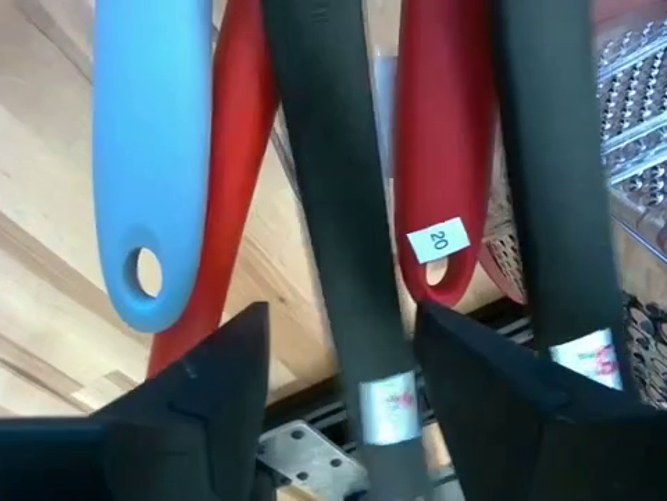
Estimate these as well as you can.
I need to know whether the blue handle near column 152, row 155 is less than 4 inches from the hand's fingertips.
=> Yep.
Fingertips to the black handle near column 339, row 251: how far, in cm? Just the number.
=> 2.5
